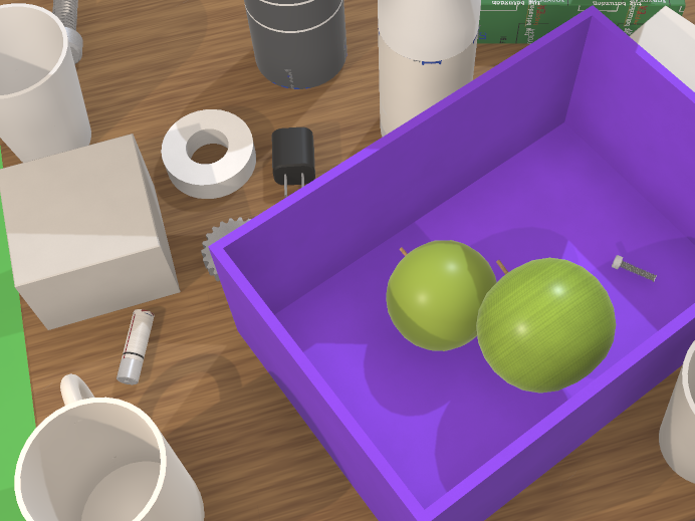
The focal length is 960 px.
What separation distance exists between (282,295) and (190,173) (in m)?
0.125

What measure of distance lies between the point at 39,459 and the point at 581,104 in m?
0.439

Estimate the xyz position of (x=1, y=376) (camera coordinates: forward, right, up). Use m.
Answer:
(1.423, -0.511, -0.172)

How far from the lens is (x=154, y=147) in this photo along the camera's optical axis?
2.418 ft

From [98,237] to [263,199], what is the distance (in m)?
0.136

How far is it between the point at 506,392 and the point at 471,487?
154mm

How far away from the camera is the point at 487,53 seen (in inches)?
30.18

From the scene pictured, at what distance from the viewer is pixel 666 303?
0.653m

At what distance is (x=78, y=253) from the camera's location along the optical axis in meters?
0.616

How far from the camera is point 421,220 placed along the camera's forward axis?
69.2 centimetres

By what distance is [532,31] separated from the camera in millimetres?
756

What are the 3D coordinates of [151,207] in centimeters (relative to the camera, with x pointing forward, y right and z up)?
(63.5, -13.0, 3.5)

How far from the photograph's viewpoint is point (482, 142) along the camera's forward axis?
0.664 m

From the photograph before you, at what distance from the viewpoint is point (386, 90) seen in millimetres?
670

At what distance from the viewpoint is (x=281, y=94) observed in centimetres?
75.6

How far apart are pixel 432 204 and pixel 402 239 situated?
0.034 meters

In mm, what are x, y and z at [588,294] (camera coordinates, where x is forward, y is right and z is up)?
(544, 137, -19)
